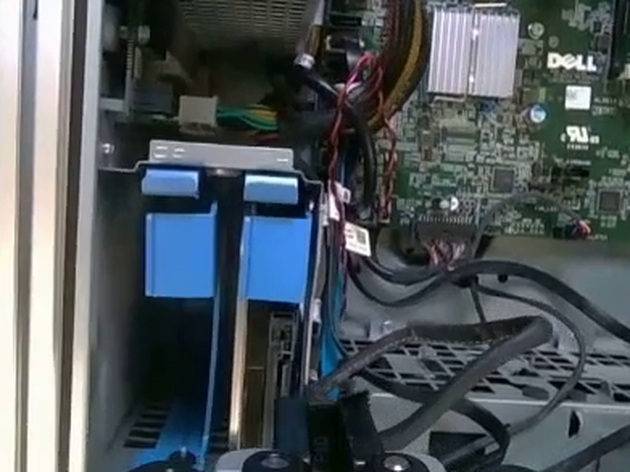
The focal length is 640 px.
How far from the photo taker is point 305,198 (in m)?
0.201

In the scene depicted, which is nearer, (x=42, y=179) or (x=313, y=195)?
(x=313, y=195)

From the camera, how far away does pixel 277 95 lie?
0.988 feet

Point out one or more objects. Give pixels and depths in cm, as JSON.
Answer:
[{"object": "disk", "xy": [279, 348], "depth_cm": 20.8}, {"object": "motherboard", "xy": [558, 76], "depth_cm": 34.0}]

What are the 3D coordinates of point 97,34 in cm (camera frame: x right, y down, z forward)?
(-6.1, -5.6, 17.3)

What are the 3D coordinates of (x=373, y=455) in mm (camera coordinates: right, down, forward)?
(10, 38, 113)

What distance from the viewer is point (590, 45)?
340 mm

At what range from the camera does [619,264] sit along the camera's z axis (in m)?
0.368

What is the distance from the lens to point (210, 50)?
1.002ft

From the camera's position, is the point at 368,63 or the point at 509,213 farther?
the point at 509,213

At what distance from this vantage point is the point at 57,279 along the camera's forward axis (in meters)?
0.338

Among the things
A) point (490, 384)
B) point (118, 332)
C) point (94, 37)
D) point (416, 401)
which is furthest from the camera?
point (490, 384)

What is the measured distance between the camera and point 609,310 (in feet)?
1.210

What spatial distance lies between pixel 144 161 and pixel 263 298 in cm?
5.6

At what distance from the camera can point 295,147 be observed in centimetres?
27.7

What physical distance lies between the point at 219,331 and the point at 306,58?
13.7 cm

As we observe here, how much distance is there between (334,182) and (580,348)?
0.521 feet
